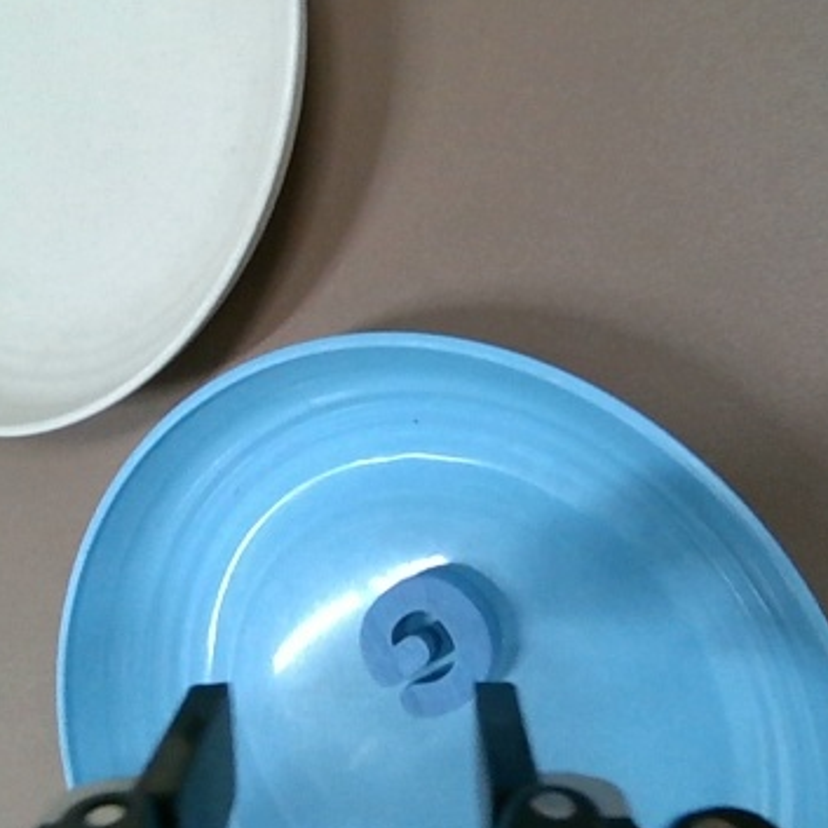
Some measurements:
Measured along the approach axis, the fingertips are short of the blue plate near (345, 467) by 2.5 in.
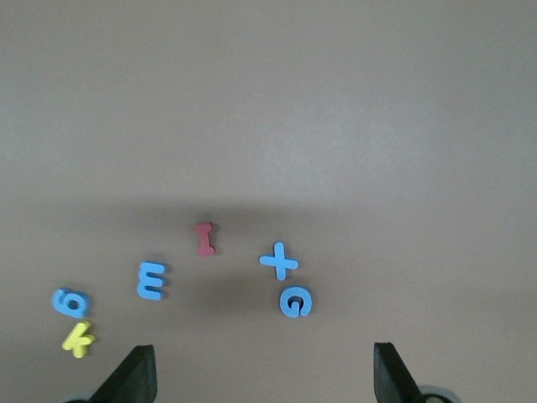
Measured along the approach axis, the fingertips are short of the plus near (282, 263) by 7.9 in.
